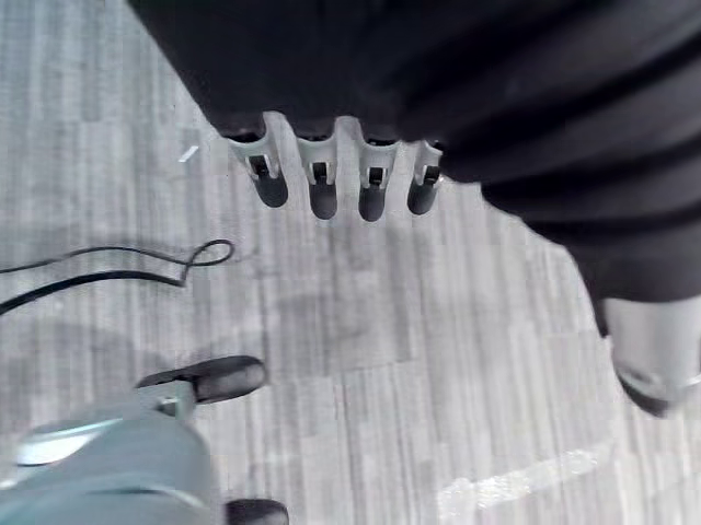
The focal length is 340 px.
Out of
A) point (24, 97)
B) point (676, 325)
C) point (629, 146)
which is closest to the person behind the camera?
point (629, 146)

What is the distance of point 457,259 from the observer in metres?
0.703

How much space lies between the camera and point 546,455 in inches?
28.74

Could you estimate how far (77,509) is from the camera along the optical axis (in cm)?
15.6

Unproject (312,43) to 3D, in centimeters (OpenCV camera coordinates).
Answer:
(-1.0, -5.3, 7.4)

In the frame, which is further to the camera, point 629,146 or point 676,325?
point 676,325

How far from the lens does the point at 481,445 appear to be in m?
0.687

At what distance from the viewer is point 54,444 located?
0.835 feet

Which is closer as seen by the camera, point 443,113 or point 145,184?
point 443,113

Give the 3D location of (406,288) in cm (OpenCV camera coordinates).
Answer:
(9.4, 1.1, 66.9)

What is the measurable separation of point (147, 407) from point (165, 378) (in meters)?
0.238

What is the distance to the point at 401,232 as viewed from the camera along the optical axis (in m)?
0.676

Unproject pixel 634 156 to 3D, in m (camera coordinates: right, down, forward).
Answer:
(0.075, -0.035, 0.092)

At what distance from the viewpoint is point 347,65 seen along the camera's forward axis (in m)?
0.078

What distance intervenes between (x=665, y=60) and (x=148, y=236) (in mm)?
640

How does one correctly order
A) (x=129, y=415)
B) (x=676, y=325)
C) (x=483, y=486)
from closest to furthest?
(x=676, y=325) → (x=129, y=415) → (x=483, y=486)

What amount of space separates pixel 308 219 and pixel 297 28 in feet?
1.856

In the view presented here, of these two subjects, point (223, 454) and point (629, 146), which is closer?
point (629, 146)

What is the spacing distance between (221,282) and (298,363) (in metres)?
0.196

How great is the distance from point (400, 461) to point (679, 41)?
2.267 ft

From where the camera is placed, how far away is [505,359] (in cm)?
71.6

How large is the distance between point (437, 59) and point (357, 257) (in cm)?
56.9

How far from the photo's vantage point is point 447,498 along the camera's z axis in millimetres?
661
